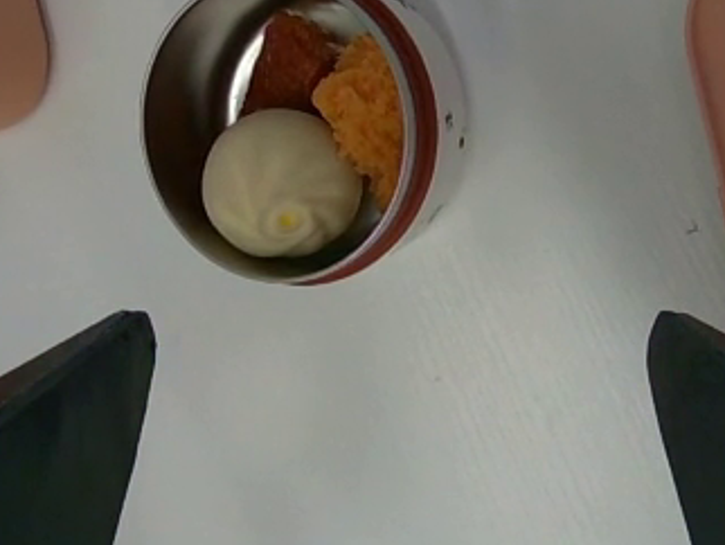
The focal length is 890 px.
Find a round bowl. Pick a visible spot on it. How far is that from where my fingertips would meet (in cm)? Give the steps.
Where the fingertips would meet: at (397, 332), depth ≈ 14.9 cm
Round bowl: at (201, 70), depth ≈ 33.7 cm
Forward = object depth − fingertip depth = 33.7 − 14.9 = 18.8 cm
Right of the fingertips ≈ -7.7 cm
Down from the fingertips ≈ -7.5 cm
Straight-line distance = √(forward² + right² + down²) = √(18.8² + (-7.7)² + (-7.5)²) = 21.7 cm
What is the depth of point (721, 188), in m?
0.30
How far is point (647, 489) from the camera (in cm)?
33.2
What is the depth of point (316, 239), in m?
0.33
